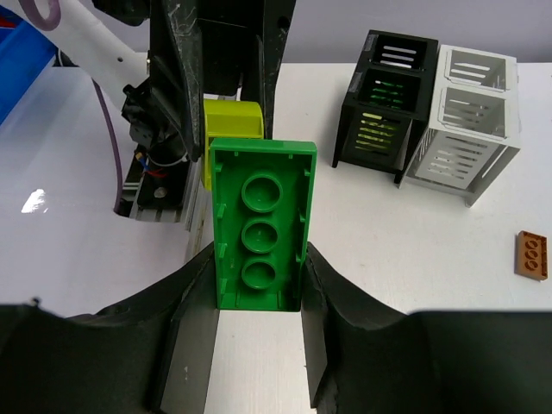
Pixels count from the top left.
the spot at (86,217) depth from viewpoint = 50.9 cm
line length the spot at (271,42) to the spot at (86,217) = 43.9 cm
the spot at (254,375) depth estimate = 38.9 cm
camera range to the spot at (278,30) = 19.3 cm
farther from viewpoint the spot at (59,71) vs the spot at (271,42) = the spot at (59,71)
